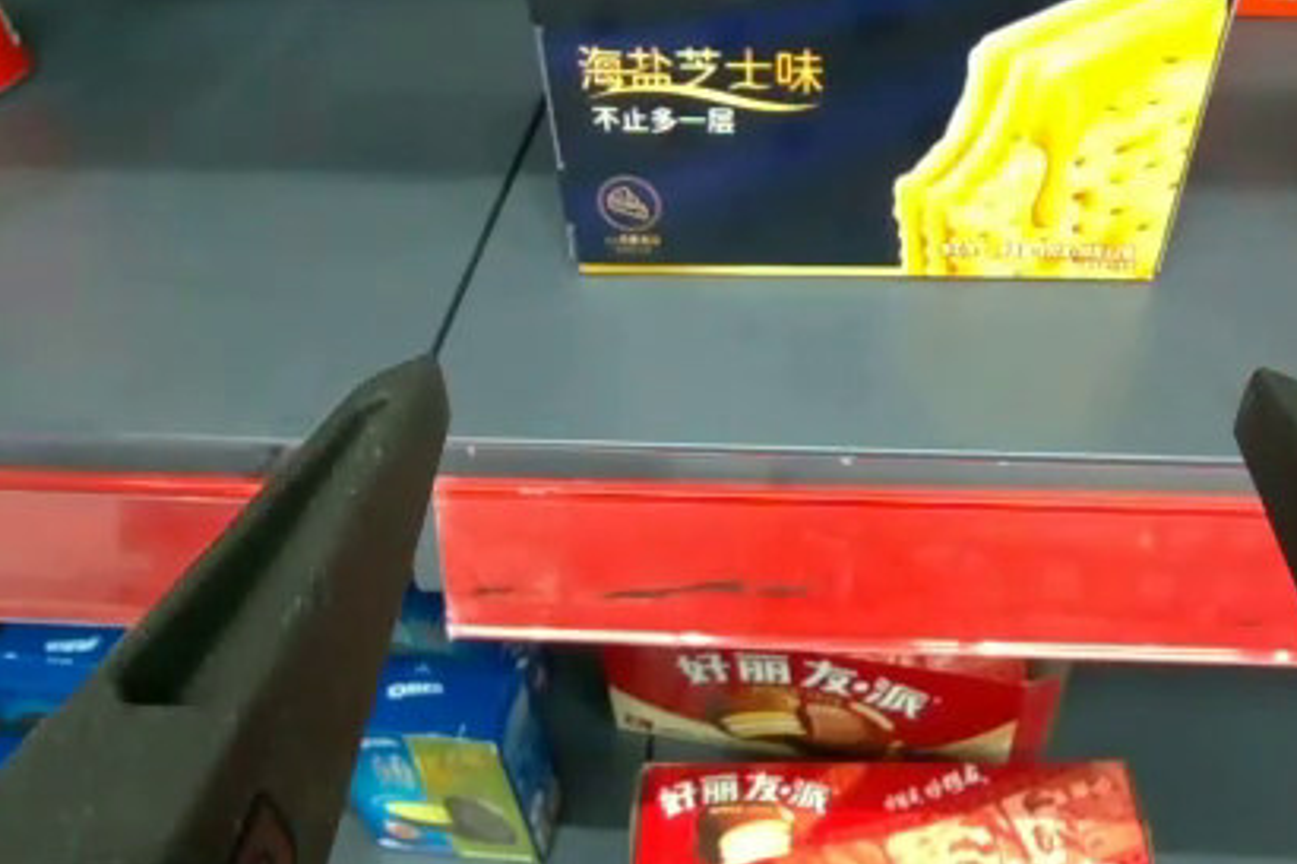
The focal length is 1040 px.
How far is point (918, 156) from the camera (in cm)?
27.2
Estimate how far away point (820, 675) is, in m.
0.568
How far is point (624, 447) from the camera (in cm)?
24.8
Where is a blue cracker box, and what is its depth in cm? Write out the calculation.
Pixel: (896, 64)
Edges: (542, 69), (1216, 69)
Apparent size = 1216 - 542 = 674 px
Physical size ≈ 16.6 cm
Depth = focal length · physical size / apparent size = 1040 · 16.6 / 674 = 25.6 cm
